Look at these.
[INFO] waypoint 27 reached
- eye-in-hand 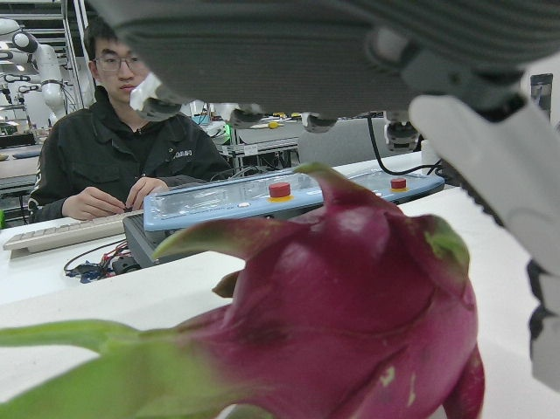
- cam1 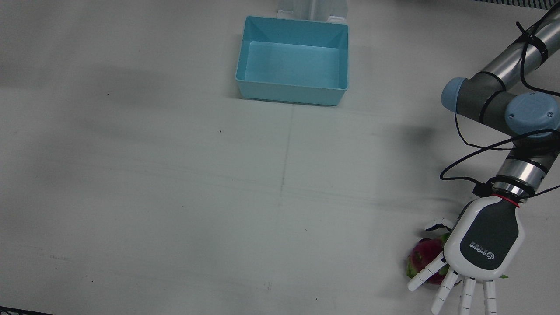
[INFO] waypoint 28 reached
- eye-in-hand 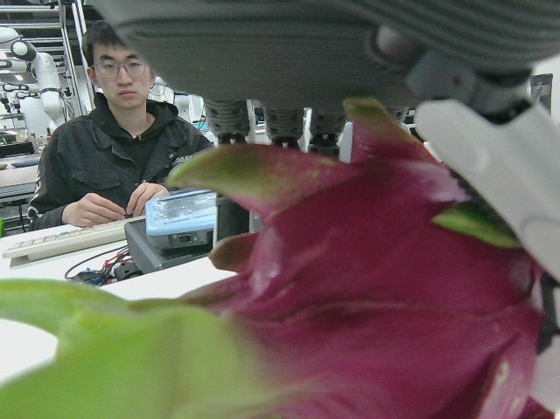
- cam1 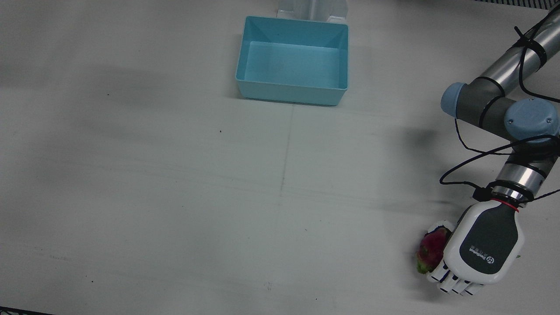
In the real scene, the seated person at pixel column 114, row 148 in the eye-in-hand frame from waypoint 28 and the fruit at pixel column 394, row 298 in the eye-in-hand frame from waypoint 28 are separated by 120 cm, point to point.
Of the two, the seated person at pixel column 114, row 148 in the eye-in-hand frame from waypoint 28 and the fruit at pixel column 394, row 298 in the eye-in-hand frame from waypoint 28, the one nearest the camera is the fruit.
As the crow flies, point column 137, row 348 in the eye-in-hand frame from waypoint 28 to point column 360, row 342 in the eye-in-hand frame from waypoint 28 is 5 cm.
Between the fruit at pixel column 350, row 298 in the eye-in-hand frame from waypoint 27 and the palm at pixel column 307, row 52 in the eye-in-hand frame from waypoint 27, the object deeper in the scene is the fruit.
